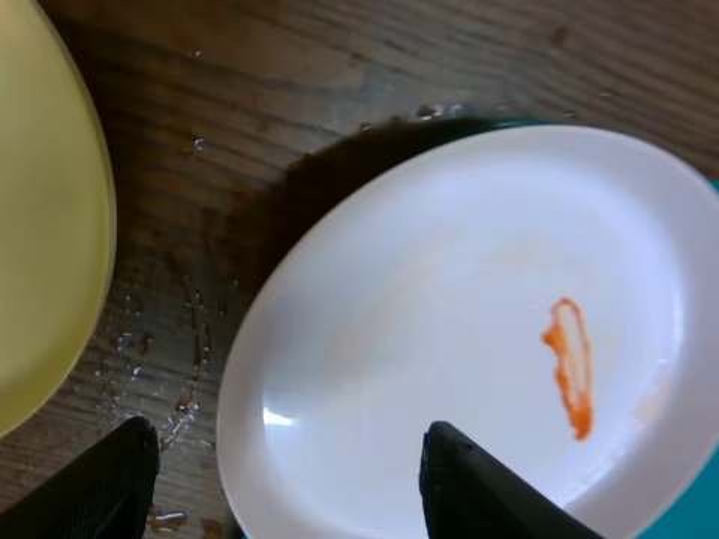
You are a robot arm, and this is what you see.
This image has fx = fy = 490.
how far from the smeared white plate at <468, 300> are the gripper tips right now
10.0 cm.

